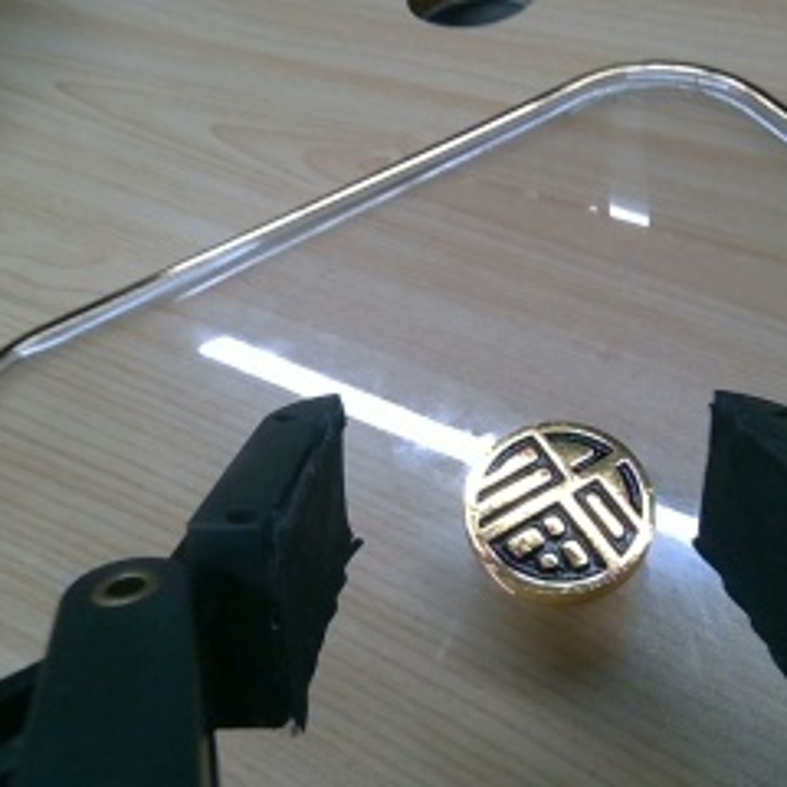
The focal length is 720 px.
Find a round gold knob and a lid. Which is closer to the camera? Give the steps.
Round gold knob: pixel (562, 506), depth ≈ 12.2 cm
Lid: pixel (178, 309), depth ≈ 19.6 cm
Depths: 12.2 < 19.6
Answer: round gold knob
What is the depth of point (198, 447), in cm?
17.2
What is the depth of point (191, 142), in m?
0.236
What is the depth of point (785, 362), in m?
0.167
